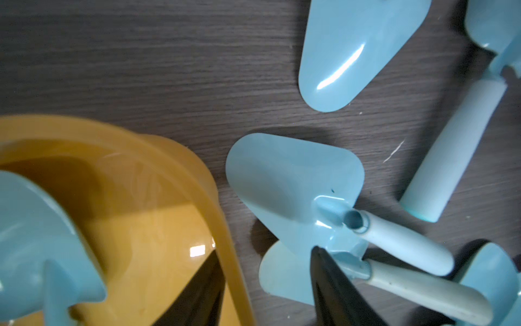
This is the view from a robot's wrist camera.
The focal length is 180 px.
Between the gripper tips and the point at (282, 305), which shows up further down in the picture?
In the picture, the point at (282, 305) appears further down.
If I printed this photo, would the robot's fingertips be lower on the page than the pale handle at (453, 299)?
Nope.
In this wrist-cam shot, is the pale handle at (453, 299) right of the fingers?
yep
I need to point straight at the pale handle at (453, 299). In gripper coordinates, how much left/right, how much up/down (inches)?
The gripper should go 5.9 inches right and 2.9 inches down.
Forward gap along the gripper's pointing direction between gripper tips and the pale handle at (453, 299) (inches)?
About 0.7 inches, forward only.
